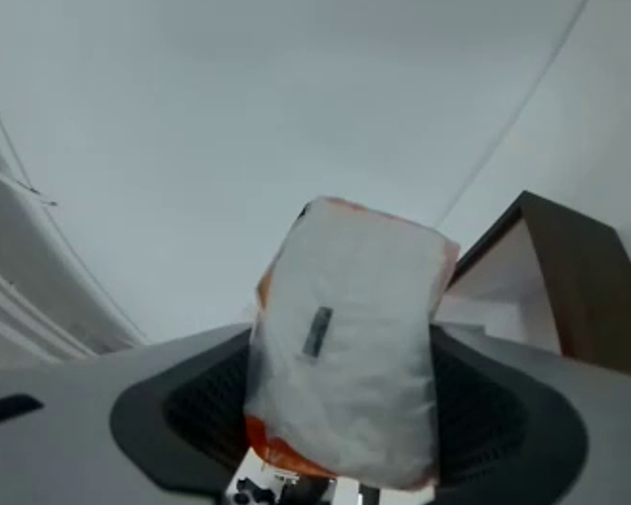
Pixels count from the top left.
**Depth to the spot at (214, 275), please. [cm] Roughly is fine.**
97 centimeters

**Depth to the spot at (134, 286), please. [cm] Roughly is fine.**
139 centimeters

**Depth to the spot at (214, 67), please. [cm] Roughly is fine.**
39 centimeters

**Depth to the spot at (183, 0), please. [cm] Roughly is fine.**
31 centimeters

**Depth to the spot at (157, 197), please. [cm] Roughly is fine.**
73 centimeters

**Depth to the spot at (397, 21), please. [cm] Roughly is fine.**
27 centimeters

